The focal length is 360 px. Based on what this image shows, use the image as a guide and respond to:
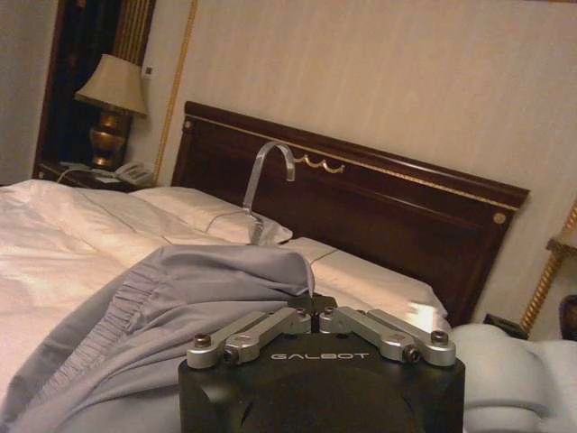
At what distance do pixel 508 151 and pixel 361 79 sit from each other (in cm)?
78.4

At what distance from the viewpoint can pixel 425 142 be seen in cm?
169.8

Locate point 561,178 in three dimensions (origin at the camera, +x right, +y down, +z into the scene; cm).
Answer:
(111.6, -17.5, 144.7)

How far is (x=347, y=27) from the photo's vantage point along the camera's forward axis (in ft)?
6.096

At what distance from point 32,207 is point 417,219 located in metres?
1.641

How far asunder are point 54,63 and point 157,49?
49.72 inches

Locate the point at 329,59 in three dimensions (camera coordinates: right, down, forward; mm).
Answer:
(213, -868, 1910)

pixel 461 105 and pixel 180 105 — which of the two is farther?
pixel 180 105

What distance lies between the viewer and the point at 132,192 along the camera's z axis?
2.122m

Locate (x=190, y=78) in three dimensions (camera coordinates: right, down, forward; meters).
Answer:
(-0.666, -0.957, 2.370)

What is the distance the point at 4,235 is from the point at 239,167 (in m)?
1.283

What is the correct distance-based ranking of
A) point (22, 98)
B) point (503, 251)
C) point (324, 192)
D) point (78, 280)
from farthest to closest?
point (22, 98)
point (324, 192)
point (503, 251)
point (78, 280)

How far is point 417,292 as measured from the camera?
4.712ft

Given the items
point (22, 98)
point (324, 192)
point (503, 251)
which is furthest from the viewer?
point (22, 98)

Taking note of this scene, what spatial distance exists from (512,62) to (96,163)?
2481mm

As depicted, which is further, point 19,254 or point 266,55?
point 266,55

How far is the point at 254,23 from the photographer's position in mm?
2126

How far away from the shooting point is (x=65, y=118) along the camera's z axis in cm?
319.4

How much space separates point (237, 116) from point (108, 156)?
1022 mm

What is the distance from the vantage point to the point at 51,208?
1.344 m

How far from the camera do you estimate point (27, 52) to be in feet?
9.841

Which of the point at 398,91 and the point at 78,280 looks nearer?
the point at 78,280

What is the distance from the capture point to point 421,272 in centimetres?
167.4
